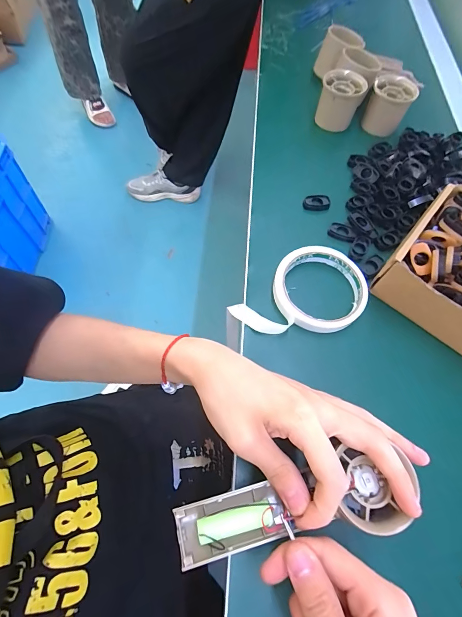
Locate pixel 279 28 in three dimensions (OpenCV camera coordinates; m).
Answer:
(0.085, -0.484, 0.549)

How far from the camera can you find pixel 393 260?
29.0 centimetres

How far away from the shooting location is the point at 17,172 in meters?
0.961

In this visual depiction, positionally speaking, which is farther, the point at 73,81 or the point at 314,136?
the point at 73,81

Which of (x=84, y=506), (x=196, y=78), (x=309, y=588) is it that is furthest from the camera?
(x=196, y=78)

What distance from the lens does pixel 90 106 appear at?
133.8 cm

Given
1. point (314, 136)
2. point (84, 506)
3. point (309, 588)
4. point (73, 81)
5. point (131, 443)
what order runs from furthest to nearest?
point (73, 81) → point (314, 136) → point (131, 443) → point (84, 506) → point (309, 588)

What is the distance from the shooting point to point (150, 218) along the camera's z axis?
1284 millimetres

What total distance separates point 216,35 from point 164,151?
509 mm

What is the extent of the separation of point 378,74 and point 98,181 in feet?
3.773

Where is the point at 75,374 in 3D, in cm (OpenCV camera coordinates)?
(-14.3, 6.1, 29.4)

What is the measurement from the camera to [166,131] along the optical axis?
1.014 metres

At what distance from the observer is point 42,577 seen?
0.875 feet

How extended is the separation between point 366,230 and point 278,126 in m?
0.201

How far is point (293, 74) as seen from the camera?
1.668ft

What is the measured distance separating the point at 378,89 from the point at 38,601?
0.652 metres

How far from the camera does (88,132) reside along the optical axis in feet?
4.428

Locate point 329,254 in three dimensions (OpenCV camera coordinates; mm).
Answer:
(104, -57, 336)

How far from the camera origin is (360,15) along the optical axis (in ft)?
2.015

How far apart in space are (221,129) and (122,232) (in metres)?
0.559

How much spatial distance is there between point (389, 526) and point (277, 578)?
77 millimetres

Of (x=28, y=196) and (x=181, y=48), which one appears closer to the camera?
(x=181, y=48)

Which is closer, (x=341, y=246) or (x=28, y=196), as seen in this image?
(x=341, y=246)
